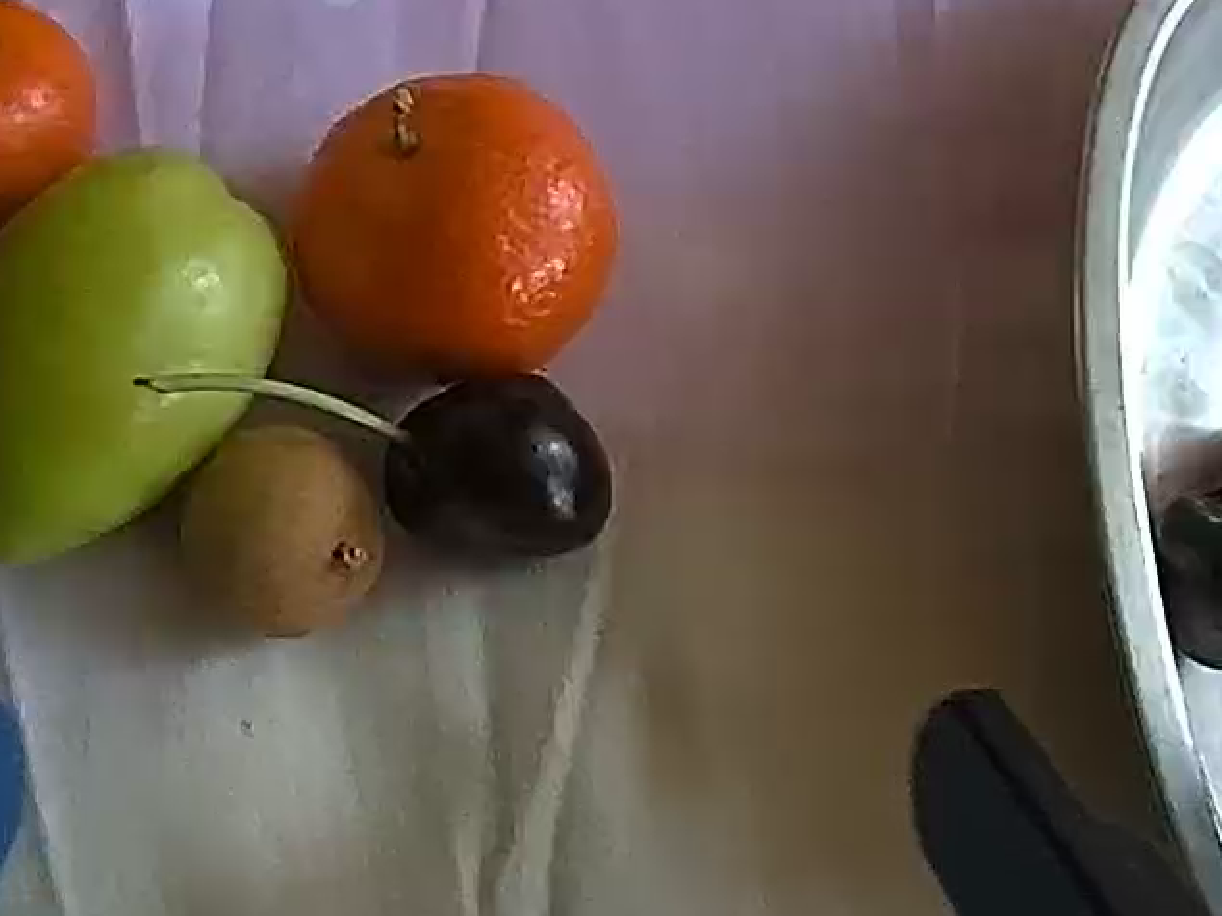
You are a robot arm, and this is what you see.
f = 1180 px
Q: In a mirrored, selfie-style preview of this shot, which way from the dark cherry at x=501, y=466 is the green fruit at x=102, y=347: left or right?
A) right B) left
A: A) right
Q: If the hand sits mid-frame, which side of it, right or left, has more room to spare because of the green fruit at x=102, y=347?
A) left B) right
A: B) right
